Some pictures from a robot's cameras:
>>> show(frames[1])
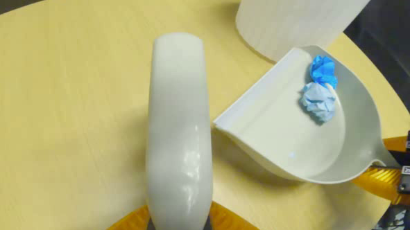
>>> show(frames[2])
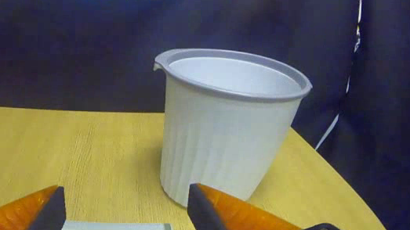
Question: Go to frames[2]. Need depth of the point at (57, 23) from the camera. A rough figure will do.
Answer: approximately 489 millimetres

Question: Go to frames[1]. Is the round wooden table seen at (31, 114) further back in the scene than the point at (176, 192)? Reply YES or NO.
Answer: YES

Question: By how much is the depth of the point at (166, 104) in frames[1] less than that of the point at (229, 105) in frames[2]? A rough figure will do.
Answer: 170 millimetres

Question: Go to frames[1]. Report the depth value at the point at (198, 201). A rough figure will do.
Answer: approximately 99 millimetres

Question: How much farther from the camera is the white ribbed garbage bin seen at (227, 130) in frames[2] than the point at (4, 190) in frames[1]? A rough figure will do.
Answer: 153 millimetres

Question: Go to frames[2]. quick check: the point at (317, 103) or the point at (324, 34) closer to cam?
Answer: the point at (324, 34)

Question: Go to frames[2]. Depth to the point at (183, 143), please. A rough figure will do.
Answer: approximately 338 millimetres

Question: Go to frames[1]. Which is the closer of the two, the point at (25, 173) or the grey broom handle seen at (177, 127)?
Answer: the grey broom handle seen at (177, 127)

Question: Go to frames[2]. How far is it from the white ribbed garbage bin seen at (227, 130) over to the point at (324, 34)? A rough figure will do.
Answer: approximately 669 millimetres

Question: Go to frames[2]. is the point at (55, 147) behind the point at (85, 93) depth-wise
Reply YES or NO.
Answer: NO

